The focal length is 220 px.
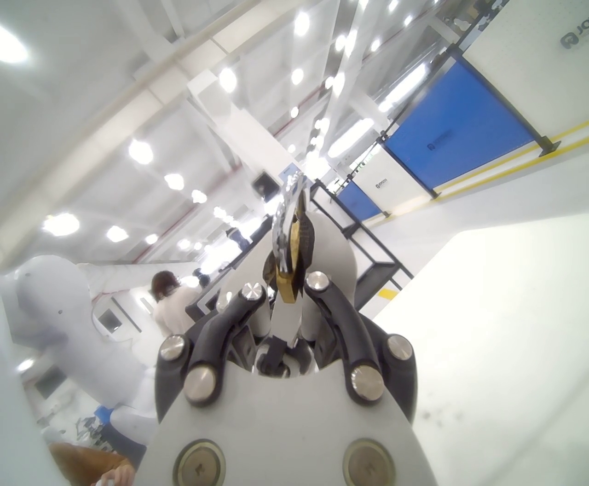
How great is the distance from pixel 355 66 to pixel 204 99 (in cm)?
309.0

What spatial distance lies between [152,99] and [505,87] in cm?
317.0

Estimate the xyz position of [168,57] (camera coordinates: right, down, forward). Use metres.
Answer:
(-1.241, -1.810, 2.181)

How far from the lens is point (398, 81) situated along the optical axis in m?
4.934

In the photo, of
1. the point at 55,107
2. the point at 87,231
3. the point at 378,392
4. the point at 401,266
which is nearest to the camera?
the point at 378,392

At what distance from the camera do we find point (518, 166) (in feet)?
5.819

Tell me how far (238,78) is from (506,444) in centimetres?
374.2

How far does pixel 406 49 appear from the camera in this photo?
4.636m

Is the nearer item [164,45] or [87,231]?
[164,45]

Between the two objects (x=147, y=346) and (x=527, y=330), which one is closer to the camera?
(x=527, y=330)

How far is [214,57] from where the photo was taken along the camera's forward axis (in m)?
2.268

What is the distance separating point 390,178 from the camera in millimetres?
3316

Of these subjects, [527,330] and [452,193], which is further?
[452,193]

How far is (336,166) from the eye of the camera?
18.748 ft

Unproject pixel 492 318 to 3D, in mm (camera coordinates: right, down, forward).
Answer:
(322, 135, 330)

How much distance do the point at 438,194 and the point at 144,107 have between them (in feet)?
11.747

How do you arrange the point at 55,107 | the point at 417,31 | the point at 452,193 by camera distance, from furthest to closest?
the point at 417,31
the point at 452,193
the point at 55,107

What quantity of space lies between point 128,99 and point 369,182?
349.6cm

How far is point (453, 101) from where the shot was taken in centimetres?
190.9

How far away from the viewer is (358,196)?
438.1 cm

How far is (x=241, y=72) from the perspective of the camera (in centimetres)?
293.1

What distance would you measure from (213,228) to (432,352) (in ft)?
19.614

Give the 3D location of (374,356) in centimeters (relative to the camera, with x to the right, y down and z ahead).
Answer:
(2.4, 3.5, 6.2)
